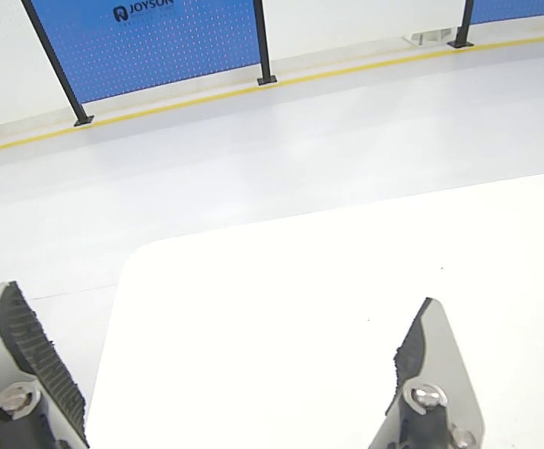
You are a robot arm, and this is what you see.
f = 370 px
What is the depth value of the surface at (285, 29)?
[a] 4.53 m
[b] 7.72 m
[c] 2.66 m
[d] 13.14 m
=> c
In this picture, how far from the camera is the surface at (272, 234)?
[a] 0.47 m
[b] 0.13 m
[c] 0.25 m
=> a
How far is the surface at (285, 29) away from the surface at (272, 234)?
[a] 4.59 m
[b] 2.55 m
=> b
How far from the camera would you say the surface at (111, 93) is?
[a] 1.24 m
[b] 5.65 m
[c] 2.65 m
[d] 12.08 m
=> c
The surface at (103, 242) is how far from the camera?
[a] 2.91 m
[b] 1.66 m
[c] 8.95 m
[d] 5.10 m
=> b
